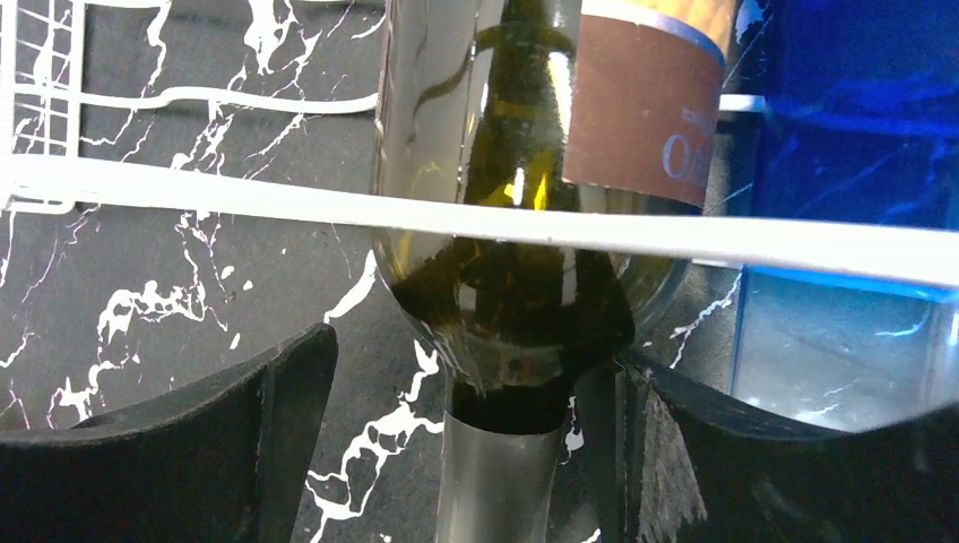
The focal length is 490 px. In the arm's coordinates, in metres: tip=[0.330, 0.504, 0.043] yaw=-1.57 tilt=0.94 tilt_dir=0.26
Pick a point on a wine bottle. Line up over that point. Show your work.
Wine bottle: pixel (547, 108)
Spot straight below the gripper: (475, 329)
Error right in the image ≈ 0.040 m
Error up in the image ≈ 0.046 m
Image right, in the arm's axes = (cos(yaw), sin(yaw)) = (cos(-1.57), sin(-1.57)) = (0.001, -1.000)
Image up, in the arm's axes = (-sin(yaw), cos(yaw)) = (1.000, 0.001)
Move = error right · image right + error up · image up = 0.040 · (0.001, -1.000) + 0.046 · (1.000, 0.001) = (0.046, -0.040) m
Target = tip + move = (0.330, 0.504) + (0.046, -0.040) = (0.376, 0.464) m
Length of the move = √(0.046² + (-0.040)²) = 0.061 m
Lined up already (within 0.02 m)? 0.061 ≥ 0.02, so no
